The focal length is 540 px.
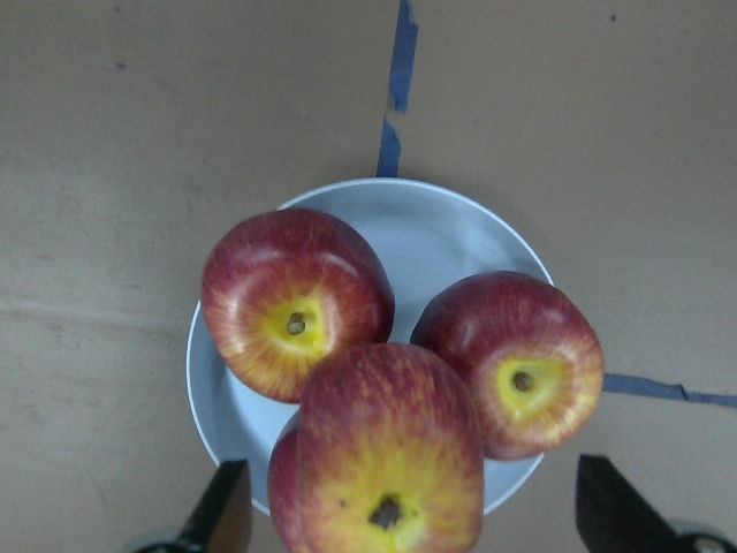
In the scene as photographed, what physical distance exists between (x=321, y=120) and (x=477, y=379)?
0.448ft

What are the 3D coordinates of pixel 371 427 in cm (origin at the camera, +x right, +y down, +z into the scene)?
(0.0, 4.0, 14.2)

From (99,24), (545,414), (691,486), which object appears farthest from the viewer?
(691,486)

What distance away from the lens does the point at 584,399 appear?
0.201m

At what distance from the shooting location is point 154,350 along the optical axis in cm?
26.8

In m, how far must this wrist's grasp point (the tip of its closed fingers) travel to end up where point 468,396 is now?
0.028

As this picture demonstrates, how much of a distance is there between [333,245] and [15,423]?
0.206m

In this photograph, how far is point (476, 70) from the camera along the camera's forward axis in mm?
245

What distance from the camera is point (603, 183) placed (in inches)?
10.11

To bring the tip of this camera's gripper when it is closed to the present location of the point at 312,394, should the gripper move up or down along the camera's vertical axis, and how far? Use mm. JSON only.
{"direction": "up", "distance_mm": 24}

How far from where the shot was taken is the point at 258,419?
26.9cm

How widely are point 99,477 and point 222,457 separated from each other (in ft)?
0.257

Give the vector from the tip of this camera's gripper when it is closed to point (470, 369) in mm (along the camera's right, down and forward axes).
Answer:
(25, -24, 38)

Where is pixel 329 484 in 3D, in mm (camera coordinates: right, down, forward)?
(-11, 55, 143)

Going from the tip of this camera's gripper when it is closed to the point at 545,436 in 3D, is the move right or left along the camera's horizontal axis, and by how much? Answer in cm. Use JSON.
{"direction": "right", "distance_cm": 5.4}

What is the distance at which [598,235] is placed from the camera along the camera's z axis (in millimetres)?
262

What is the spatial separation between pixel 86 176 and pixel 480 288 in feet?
0.618

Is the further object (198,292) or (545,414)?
(198,292)

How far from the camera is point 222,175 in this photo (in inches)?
9.92

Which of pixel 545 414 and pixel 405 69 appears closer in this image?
pixel 545 414

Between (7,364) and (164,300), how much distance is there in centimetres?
8.8

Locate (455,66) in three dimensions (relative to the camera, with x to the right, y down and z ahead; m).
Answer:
(0.039, -0.097, 0.245)

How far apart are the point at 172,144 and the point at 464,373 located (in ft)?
0.551

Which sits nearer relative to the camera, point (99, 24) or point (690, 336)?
point (99, 24)

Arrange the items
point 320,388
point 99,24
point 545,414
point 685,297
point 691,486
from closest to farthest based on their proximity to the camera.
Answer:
point 320,388 → point 545,414 → point 99,24 → point 685,297 → point 691,486

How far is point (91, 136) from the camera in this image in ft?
0.811

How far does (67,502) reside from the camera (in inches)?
11.16
